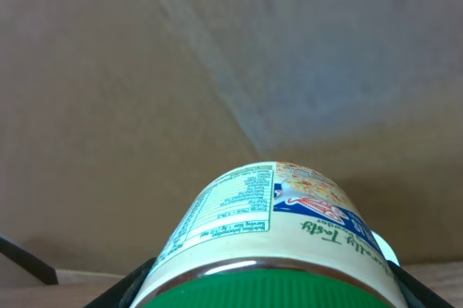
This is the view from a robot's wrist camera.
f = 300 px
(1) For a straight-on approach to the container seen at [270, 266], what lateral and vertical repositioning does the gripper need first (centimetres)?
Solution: left: 0.0 and up: 2.8
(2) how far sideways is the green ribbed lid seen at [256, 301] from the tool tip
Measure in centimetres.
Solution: left: 0.3
